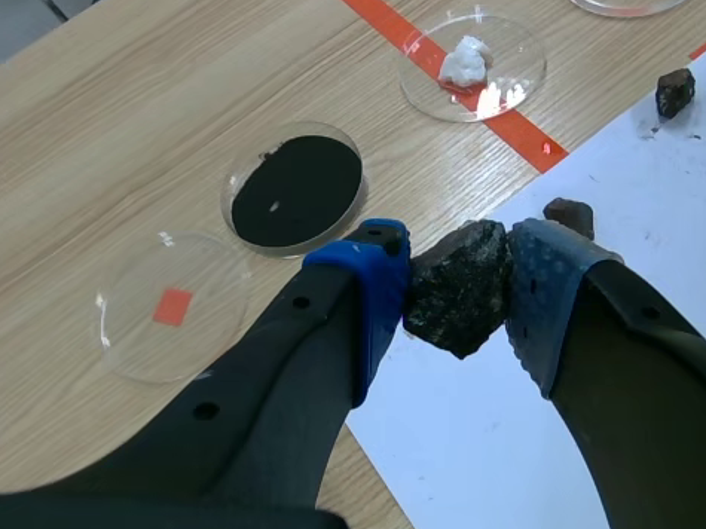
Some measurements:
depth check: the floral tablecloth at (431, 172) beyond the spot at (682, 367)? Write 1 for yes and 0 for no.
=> can't see any floral tablecloth
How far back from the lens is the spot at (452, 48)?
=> 36.5 cm
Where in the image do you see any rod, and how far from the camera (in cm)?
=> no rod visible
